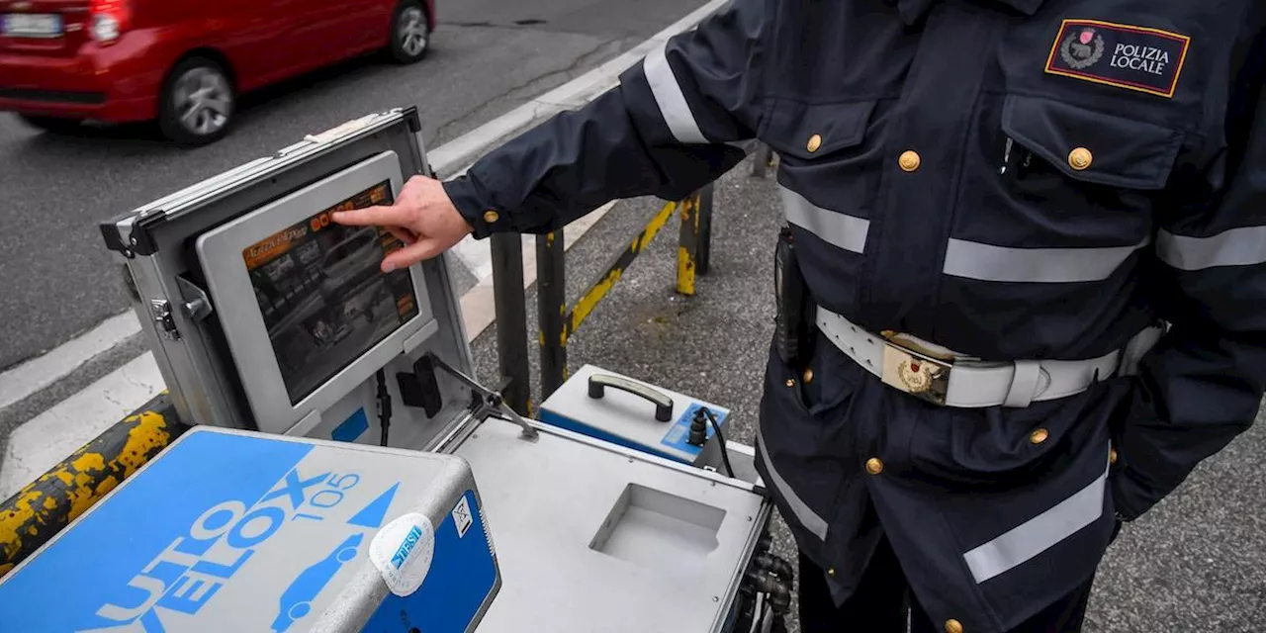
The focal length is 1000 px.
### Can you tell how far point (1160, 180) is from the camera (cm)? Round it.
about 96 centimeters

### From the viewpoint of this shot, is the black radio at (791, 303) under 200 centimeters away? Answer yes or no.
yes

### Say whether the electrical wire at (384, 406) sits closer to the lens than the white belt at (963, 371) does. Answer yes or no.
no

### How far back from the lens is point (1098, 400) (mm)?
about 1170 millimeters

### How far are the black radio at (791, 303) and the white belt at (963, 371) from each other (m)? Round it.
about 0.24 meters

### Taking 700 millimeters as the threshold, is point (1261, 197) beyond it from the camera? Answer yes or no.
yes

